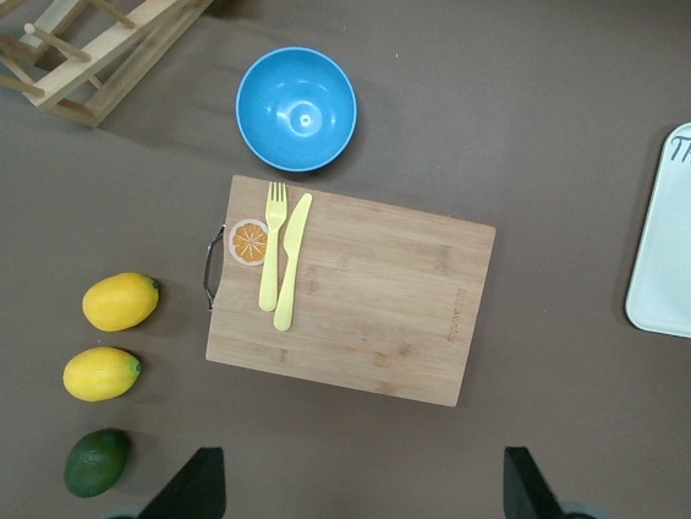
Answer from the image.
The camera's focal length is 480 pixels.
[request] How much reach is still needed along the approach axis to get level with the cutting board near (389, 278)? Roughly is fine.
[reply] I'd say 43 centimeters.
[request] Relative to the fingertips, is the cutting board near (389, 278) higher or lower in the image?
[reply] In the image, the cutting board near (389, 278) appears higher than the fingertips.
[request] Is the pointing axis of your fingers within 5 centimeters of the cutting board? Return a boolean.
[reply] True
